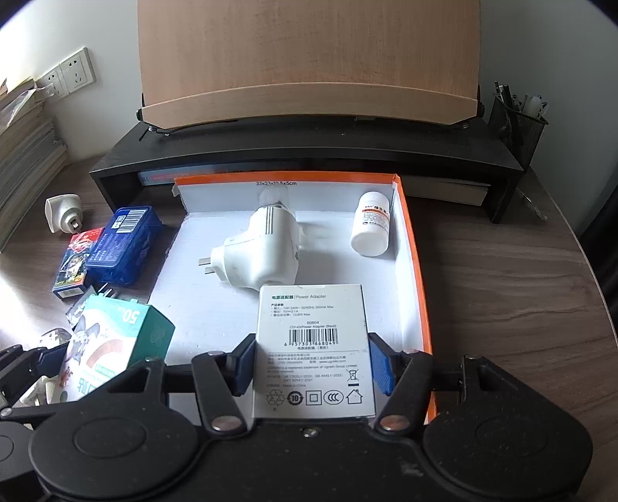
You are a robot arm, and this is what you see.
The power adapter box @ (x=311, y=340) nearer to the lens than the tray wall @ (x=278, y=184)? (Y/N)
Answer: Y
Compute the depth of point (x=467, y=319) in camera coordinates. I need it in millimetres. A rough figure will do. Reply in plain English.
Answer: The camera is 212 mm from point (x=467, y=319).
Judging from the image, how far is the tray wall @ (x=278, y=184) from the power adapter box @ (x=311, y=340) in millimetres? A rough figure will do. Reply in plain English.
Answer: My estimate is 185 mm.
